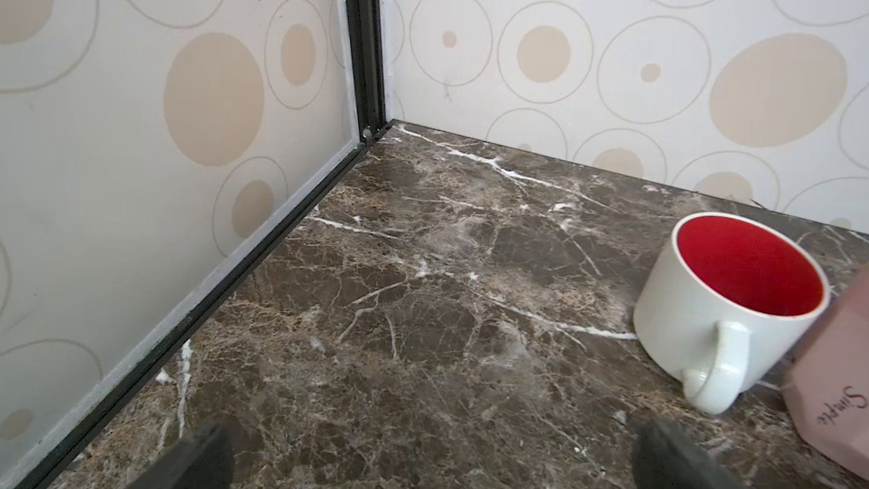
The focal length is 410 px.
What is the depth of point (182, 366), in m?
0.280
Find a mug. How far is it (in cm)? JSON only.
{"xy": [728, 269], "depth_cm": 29.1}
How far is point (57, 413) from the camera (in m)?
0.286
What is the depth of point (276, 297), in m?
0.324
